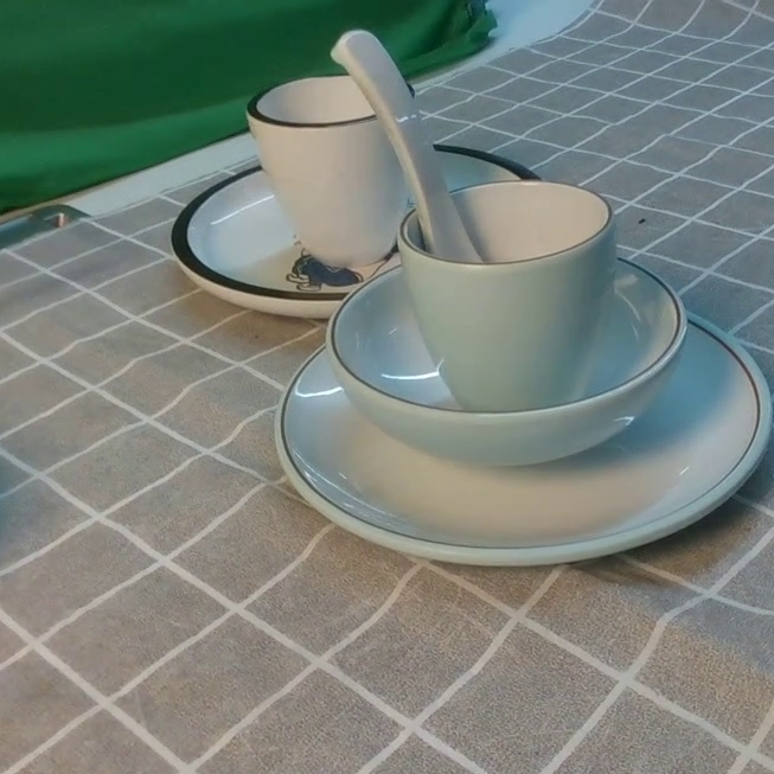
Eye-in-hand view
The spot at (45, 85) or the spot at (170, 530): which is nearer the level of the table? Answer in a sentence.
The one that's lower is the spot at (170, 530).
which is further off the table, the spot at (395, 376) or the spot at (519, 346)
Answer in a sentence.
The one that's higher is the spot at (519, 346).
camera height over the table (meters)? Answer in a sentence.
The lens's height over the table is 0.238 metres.
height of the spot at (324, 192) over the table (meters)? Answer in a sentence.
Relative to the table, the height of the spot at (324, 192) is 0.051 metres.
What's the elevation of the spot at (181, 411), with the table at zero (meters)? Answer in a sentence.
Measured up from the table, the spot at (181, 411) is at 0.000 metres.
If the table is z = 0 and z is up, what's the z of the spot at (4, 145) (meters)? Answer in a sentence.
The spot at (4, 145) is 0.037 metres above the table.
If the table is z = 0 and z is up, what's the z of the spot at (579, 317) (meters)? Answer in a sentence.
Relative to the table, the height of the spot at (579, 317) is 0.065 metres.
